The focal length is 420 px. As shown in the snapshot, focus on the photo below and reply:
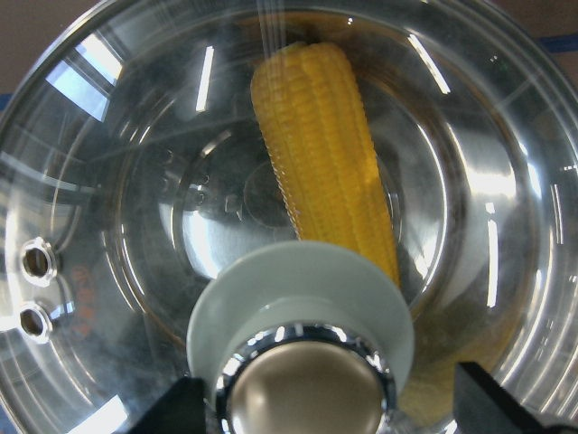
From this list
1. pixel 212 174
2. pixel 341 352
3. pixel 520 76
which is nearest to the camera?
pixel 341 352

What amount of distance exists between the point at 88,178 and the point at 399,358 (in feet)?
0.490

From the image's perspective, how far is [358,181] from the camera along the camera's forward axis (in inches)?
7.38

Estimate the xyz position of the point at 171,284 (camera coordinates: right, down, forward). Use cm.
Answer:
(-7.2, 4.1, 24.3)

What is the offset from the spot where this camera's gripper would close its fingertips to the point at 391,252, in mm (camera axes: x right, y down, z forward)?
(37, -41, 44)

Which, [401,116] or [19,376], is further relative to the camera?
[401,116]

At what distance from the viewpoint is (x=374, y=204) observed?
0.633 feet

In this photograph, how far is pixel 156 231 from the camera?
9.33 inches

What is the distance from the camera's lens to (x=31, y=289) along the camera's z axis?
16.8 cm

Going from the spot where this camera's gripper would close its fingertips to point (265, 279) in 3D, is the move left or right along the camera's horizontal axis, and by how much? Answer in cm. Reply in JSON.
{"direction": "left", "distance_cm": 1.9}

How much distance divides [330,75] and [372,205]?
0.199 feet

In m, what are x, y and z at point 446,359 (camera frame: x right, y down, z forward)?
(0.078, 0.075, 0.215)

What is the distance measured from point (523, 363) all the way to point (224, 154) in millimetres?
182

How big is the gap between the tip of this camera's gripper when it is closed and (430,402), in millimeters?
80

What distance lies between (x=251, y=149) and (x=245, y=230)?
0.049 metres

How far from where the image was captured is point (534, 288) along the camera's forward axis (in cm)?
18.1

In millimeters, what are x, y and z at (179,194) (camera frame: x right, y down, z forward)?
(-66, -11, 240)

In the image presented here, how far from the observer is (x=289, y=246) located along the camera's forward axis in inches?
4.80

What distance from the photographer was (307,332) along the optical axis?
4.06 inches

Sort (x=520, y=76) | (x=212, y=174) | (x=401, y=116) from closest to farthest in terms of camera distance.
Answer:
1. (x=520, y=76)
2. (x=401, y=116)
3. (x=212, y=174)

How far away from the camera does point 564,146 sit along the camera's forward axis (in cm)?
15.1

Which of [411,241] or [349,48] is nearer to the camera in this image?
[349,48]

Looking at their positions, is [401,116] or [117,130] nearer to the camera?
[117,130]

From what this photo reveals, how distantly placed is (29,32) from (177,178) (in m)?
0.136

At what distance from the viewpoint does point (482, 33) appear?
14.1cm

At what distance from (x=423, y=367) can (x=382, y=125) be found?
0.434ft

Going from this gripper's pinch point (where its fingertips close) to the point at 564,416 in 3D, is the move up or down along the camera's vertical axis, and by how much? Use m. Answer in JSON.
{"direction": "down", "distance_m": 0.021}
